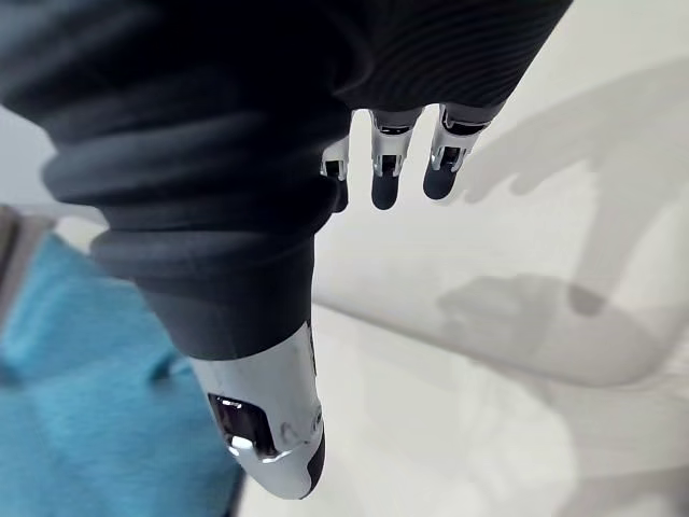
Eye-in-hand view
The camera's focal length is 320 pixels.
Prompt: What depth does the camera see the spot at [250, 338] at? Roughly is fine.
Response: ~6 cm

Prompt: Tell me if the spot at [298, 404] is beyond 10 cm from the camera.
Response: nope

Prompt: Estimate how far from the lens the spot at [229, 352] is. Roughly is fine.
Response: ~6 cm

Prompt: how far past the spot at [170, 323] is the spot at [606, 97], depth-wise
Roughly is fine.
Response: ~9 cm

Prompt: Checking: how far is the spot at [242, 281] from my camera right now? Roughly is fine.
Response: ~6 cm

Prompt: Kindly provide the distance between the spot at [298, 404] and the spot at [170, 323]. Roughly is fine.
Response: ~3 cm

